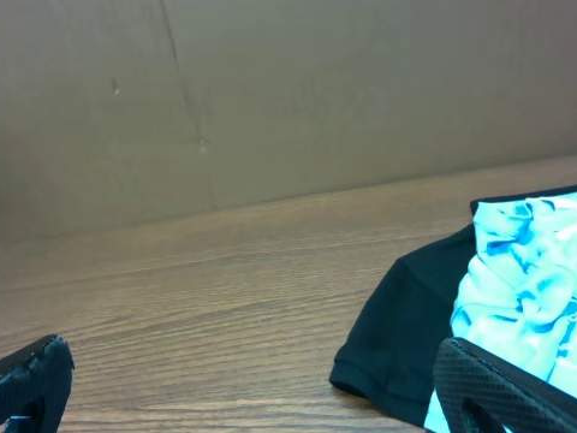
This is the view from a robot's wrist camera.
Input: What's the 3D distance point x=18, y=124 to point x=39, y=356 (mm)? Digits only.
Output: 629
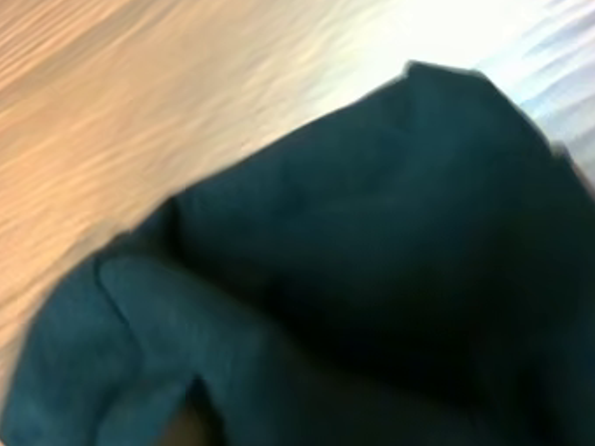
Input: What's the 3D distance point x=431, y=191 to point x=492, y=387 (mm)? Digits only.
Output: 71
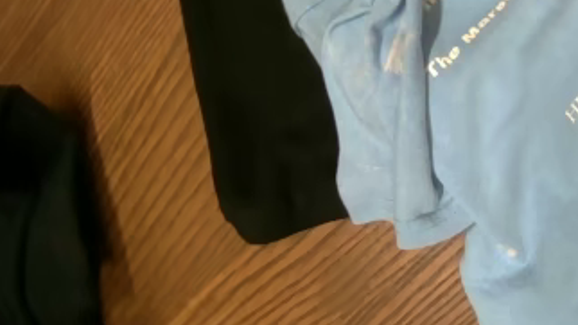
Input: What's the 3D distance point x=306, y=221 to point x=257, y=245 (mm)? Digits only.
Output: 41
